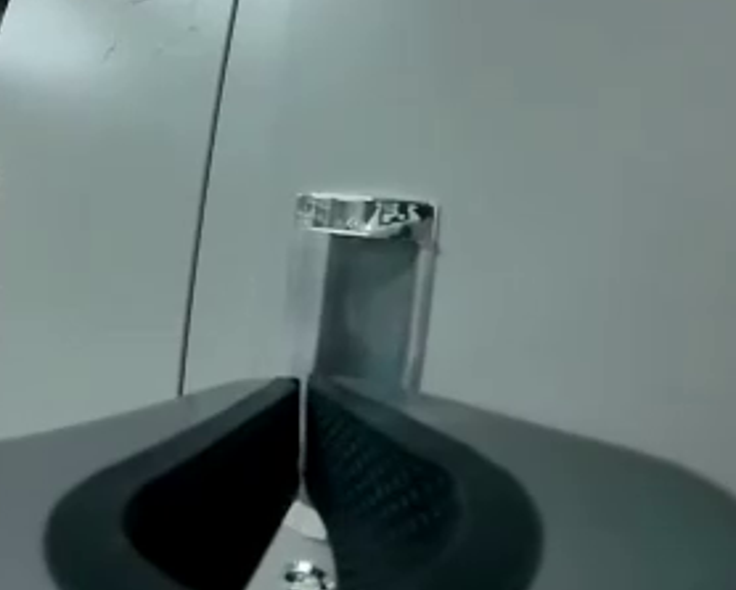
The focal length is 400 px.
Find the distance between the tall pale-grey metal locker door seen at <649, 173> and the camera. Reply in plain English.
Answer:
By my estimate, the tall pale-grey metal locker door seen at <649, 173> is 9.1 cm from the camera.
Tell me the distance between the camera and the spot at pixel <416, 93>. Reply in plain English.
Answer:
The camera's distance to the spot at pixel <416, 93> comes out to 10.7 cm.
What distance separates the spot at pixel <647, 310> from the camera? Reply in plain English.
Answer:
The spot at pixel <647, 310> appears at a camera distance of 9.5 cm.
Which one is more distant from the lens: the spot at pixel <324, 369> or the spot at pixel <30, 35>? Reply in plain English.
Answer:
Between the spot at pixel <324, 369> and the spot at pixel <30, 35>, the object deeper in the scene is the spot at pixel <30, 35>.
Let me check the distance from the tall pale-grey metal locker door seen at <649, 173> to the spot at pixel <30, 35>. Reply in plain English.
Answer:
The real-world distance between the tall pale-grey metal locker door seen at <649, 173> and the spot at pixel <30, 35> is approximately 35.8 cm.
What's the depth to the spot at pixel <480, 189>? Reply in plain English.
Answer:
Looking through the camera, the spot at pixel <480, 189> is about 10.5 cm away.
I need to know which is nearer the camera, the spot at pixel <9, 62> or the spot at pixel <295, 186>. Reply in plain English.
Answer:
For the spot at pixel <9, 62> versus the spot at pixel <295, 186>, closer to the camera is the spot at pixel <295, 186>.
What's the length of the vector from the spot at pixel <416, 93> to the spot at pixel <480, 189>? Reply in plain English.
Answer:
The actual distance between the spot at pixel <416, 93> and the spot at pixel <480, 189> is close to 3.4 cm.
